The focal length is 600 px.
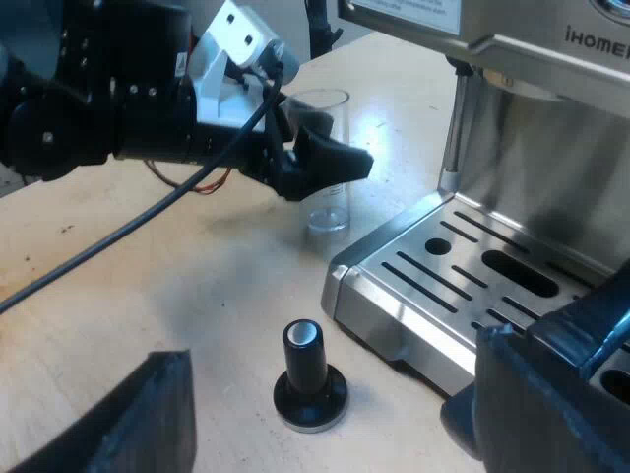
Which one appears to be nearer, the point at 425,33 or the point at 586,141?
the point at 425,33

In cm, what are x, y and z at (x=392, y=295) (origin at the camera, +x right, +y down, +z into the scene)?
(4.5, 3.2, 39.9)

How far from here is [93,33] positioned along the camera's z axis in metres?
0.332

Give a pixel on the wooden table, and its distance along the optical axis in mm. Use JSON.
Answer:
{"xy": [148, 286], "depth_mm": 505}

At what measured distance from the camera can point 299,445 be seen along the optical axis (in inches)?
15.16

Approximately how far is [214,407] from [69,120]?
0.205m

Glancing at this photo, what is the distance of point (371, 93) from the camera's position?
72.7cm

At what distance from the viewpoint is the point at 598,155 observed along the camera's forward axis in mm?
369

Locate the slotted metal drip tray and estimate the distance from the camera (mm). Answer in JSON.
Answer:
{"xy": [463, 266], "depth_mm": 415}

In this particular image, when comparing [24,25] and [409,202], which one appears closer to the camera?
[409,202]

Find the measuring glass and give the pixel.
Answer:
(325,202)

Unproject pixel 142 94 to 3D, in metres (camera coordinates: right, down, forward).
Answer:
(-0.109, -0.093, 0.365)

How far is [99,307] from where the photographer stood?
0.490 metres

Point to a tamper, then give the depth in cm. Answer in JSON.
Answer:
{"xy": [309, 380], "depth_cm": 37.6}

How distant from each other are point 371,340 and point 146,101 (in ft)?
0.705

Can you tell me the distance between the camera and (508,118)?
0.402 meters

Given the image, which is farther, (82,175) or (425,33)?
(82,175)

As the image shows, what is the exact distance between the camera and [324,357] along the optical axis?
37.6 cm

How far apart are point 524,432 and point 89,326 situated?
43.8 centimetres

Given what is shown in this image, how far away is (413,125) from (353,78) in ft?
0.451

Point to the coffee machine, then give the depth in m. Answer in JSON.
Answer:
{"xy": [512, 167], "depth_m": 0.419}

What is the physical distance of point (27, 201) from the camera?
608mm
